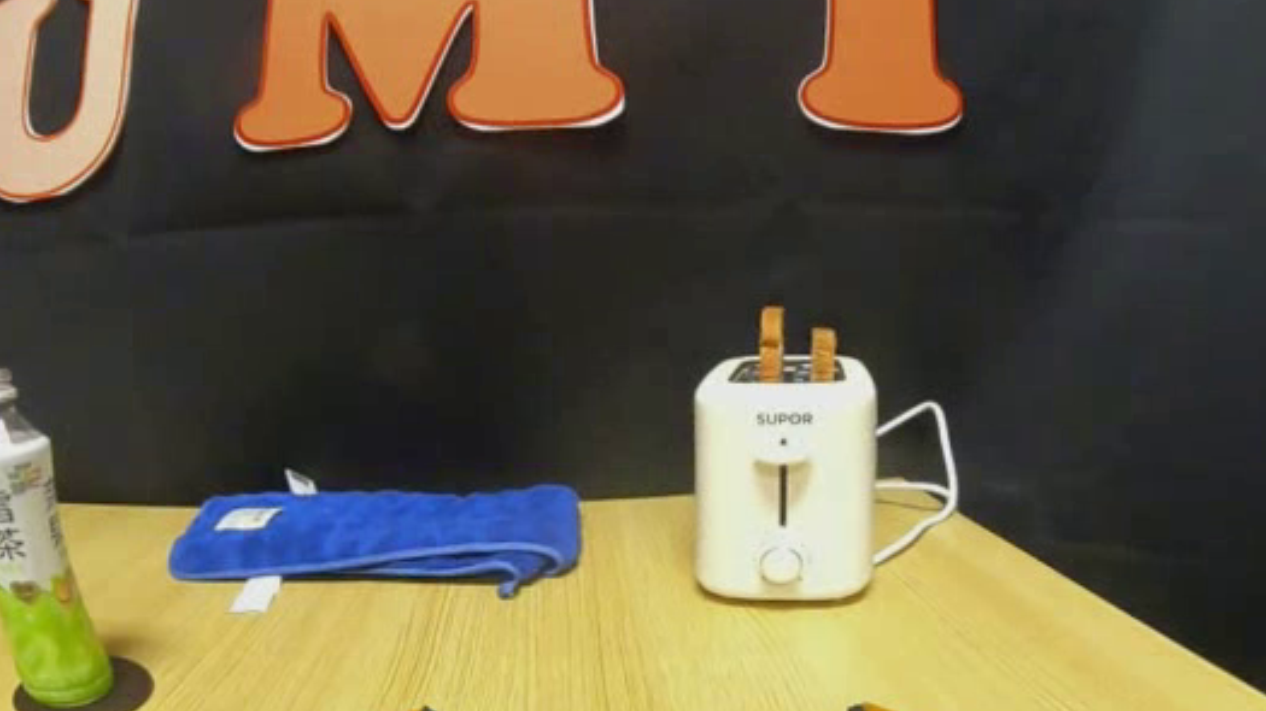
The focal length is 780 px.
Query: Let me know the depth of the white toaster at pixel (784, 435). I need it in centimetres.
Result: 56.6
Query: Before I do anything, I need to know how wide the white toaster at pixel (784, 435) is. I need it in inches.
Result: 5.5
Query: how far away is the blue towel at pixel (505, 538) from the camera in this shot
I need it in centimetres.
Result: 70.2
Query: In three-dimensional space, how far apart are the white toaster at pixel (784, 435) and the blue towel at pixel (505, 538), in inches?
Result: 11.5
